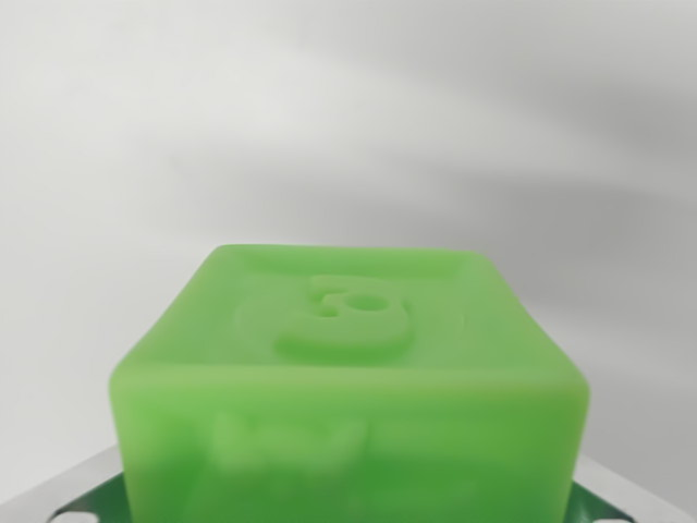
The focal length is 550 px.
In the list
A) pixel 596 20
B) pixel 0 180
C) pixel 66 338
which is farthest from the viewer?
pixel 66 338

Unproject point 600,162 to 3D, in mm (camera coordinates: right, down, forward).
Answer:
(106, -43, 240)

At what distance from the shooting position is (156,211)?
24.8cm

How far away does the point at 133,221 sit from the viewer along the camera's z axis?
249 mm

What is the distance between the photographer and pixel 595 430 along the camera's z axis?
0.910ft

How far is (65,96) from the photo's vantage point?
23.4 centimetres

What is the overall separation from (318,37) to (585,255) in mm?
151

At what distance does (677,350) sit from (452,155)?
0.144 metres

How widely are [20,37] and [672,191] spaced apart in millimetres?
284

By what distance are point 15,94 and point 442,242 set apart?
7.62 inches

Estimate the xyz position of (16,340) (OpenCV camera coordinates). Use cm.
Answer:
(-16.3, 3.7, 26.6)

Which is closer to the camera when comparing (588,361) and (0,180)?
(0,180)

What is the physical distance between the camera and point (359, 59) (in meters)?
0.229

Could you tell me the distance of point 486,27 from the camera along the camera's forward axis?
225 mm

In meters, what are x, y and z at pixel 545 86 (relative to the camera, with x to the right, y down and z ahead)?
(0.079, -0.074, 0.232)

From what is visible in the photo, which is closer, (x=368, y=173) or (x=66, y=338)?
(x=368, y=173)

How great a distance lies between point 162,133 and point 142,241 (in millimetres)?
50

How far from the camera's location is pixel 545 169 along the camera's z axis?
0.791 feet

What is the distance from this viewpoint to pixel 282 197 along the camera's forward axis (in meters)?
0.246

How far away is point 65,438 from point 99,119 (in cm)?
16.1

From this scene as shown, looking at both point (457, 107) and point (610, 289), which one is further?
point (610, 289)

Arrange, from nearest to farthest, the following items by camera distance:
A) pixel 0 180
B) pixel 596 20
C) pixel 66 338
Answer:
pixel 596 20 < pixel 0 180 < pixel 66 338

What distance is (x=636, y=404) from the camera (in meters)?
0.273
